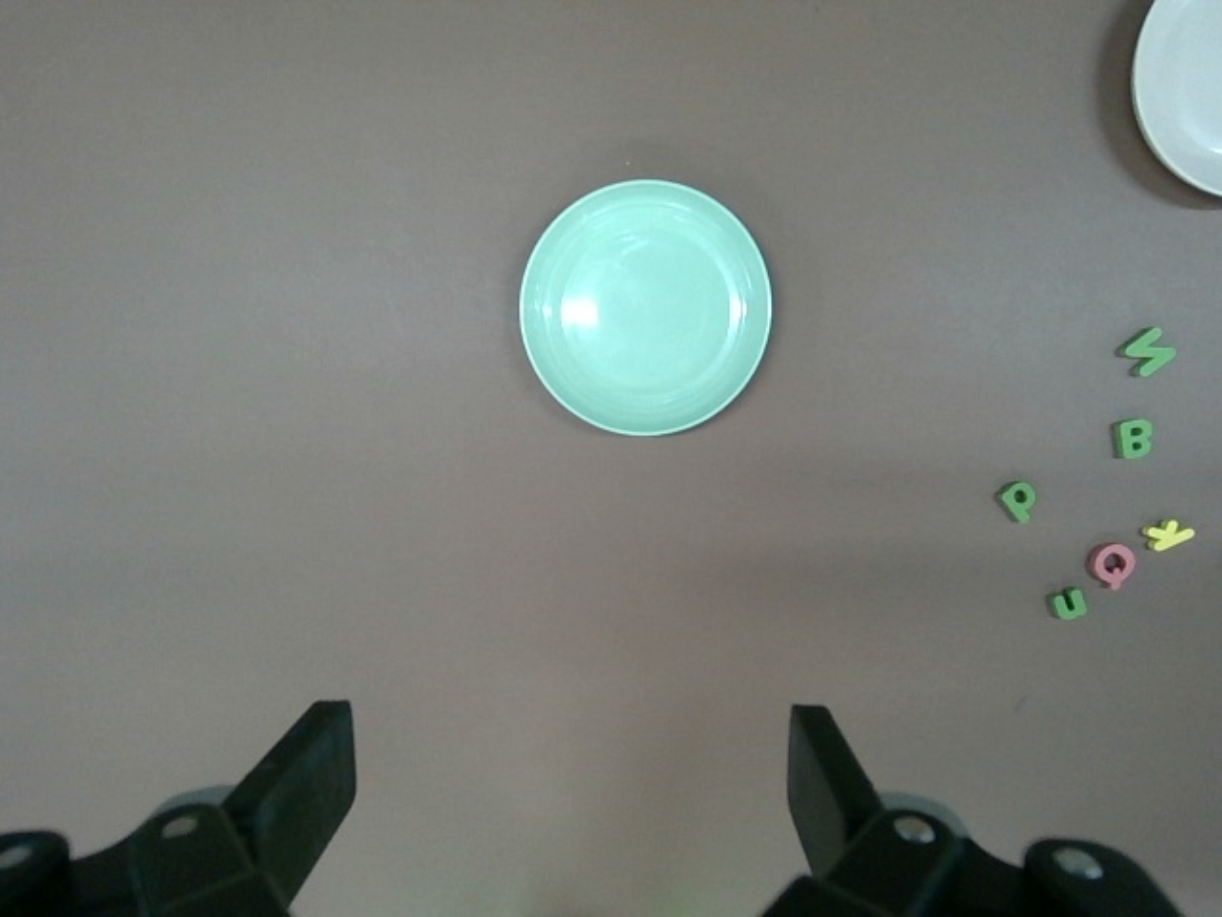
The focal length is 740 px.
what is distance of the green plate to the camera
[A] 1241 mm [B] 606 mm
B
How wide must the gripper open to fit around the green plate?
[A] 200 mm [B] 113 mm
A
